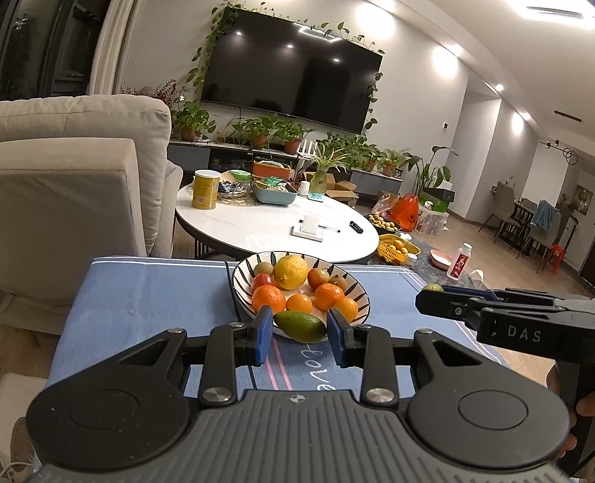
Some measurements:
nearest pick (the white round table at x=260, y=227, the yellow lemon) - The yellow lemon
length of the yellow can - 13.3 centimeters
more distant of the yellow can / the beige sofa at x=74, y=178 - The yellow can
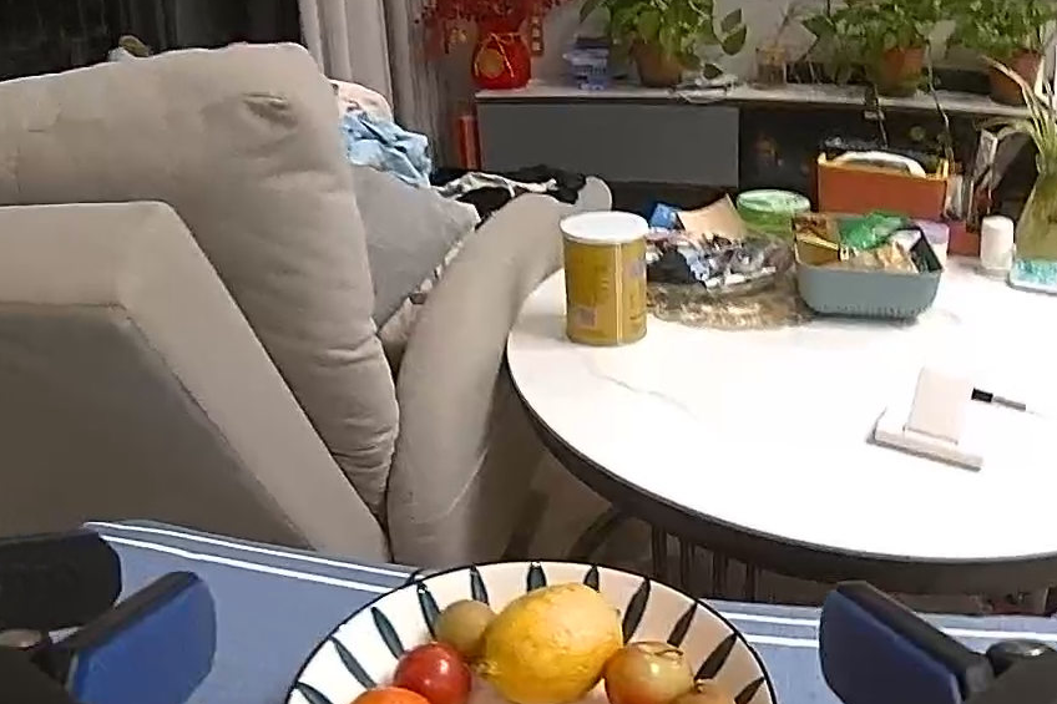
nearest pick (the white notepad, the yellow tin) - The white notepad
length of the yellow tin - 13.8 centimeters
